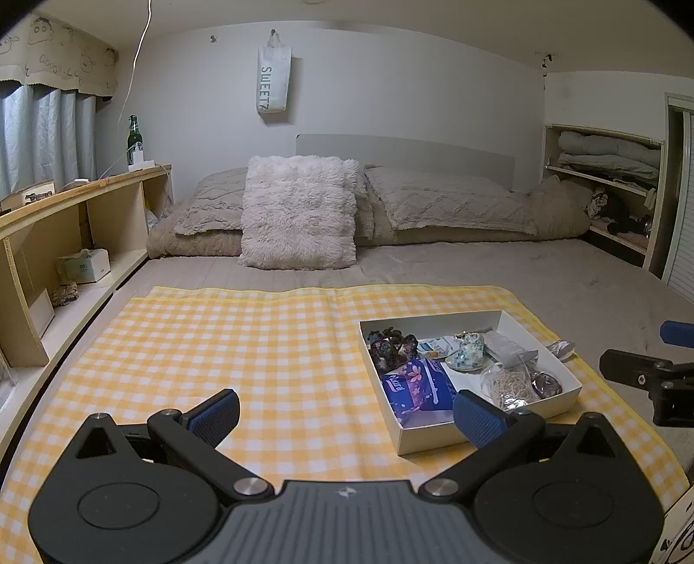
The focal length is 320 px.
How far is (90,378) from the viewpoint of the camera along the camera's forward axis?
41.9 cm

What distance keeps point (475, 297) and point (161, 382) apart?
2.399 feet

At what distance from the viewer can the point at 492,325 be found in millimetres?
637

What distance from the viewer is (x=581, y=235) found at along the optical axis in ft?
4.342

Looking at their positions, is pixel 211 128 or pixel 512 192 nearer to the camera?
pixel 211 128

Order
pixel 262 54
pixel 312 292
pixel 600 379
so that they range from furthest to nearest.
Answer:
pixel 262 54, pixel 312 292, pixel 600 379

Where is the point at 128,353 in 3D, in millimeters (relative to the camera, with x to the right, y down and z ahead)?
(-412, 68, 508)

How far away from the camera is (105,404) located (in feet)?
1.259

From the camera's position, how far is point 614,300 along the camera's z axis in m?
0.783

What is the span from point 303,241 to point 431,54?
1.160m

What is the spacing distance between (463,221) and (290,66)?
0.982 meters

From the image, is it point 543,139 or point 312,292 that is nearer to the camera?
point 312,292

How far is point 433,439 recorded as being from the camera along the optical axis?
0.370 meters

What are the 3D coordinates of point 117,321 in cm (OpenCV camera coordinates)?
(-51.3, 0.9, 59.3)

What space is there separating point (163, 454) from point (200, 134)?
1.437 meters

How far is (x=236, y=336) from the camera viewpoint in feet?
2.027

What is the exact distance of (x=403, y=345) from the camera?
53.1 cm

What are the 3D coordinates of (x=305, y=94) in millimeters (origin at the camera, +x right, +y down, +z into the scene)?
(-174, -945, 1133)

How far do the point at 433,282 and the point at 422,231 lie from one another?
1.168 feet

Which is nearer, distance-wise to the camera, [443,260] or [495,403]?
[495,403]

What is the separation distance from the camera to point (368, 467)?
14.31 inches

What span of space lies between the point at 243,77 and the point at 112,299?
3.402 ft

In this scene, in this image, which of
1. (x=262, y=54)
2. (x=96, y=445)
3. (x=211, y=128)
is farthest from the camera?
(x=211, y=128)
